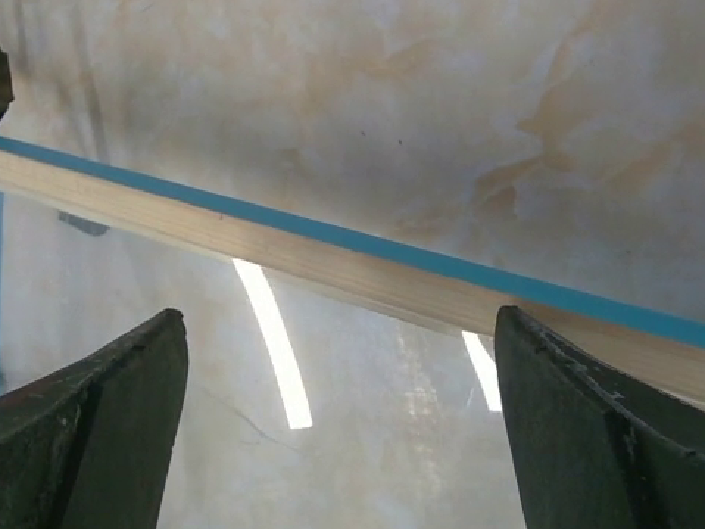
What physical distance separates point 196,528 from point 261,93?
209mm

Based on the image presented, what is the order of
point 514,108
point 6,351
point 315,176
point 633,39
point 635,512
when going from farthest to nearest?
1. point 6,351
2. point 315,176
3. point 514,108
4. point 633,39
5. point 635,512

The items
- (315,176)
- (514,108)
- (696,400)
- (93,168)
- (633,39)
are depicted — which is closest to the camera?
(696,400)

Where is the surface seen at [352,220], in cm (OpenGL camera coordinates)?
(0.0, 1.5, -21.9)

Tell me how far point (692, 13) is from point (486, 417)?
5.04 inches

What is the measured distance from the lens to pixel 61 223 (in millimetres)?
332

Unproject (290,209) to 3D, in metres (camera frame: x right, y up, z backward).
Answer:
(-0.023, 0.020, -0.235)

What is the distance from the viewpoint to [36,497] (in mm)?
78

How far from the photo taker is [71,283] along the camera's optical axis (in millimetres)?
336

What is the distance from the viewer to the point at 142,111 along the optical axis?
276 mm

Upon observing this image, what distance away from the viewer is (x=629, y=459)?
8.0cm

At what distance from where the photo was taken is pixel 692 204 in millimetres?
156

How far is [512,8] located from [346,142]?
2.73 inches

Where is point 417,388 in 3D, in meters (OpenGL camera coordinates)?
(0.022, -0.042, -0.217)

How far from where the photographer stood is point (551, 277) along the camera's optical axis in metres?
0.182

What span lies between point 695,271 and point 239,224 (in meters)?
0.120

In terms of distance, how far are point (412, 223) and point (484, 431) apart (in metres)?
0.070

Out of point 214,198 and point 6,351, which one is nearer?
point 214,198

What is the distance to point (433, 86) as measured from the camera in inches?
7.54

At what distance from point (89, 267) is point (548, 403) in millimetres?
271

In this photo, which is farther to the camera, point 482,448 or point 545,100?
point 482,448

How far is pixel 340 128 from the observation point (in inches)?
8.46

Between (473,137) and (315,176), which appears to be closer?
(473,137)
